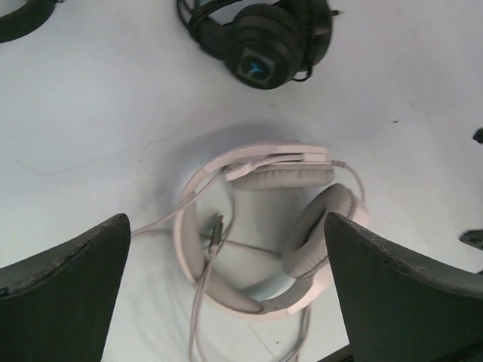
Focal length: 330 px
Judging by the camera image, is 'the gripper is not to the left of the straddled ear cup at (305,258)' false or true? False
If a loop walks image rows from top to bottom, which of the black earcup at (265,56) or the white headset does it hit last? The white headset
